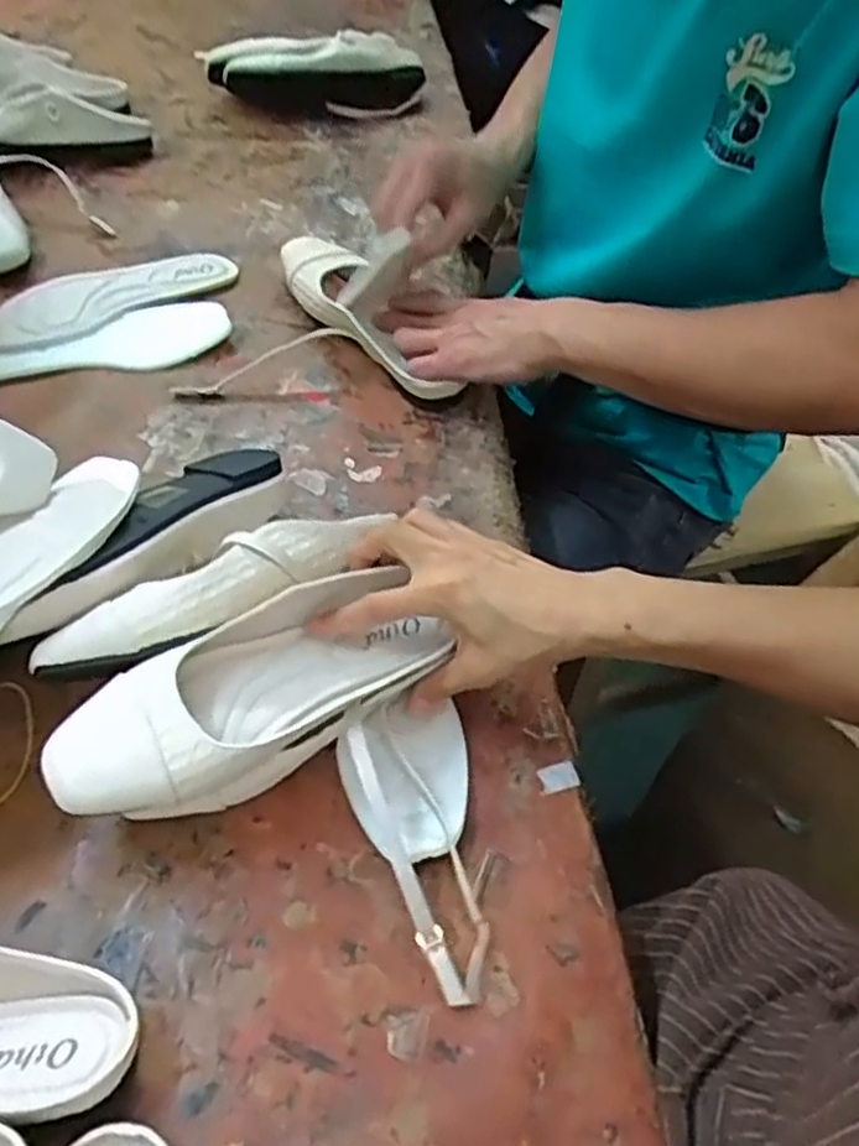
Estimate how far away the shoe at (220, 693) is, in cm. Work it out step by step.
Edges: (57, 807), (428, 617)
Actual size parallel to the image plane ≈ 22.4 cm
Apparent size = √((428 − 57)² + (807 − 617)²) = 417 px
Focal length ≈ 860 px
Depth = focal length × actual size / apparent size = 860 × 22.4 / 417 = 46.2 cm
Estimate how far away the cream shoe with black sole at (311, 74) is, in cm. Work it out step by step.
Edges: (206, 74), (425, 74)
Actual size parallel to the image plane ≈ 26.1 cm
Apparent size = 425 − 206 = 219 px
Depth = focal length × actual size / apparent size = 860 × 26.1 / 219 = 102.5 cm
